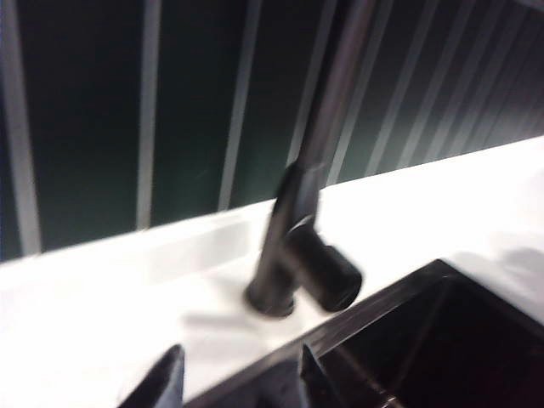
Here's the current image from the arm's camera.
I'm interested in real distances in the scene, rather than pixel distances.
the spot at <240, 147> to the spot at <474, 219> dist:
0.43 m
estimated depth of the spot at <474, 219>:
0.59 m
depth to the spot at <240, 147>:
0.33 m
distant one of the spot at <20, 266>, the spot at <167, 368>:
the spot at <20, 266>
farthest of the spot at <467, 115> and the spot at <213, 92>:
the spot at <467, 115>
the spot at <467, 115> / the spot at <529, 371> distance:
0.37 m
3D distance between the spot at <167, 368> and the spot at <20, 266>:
0.23 m
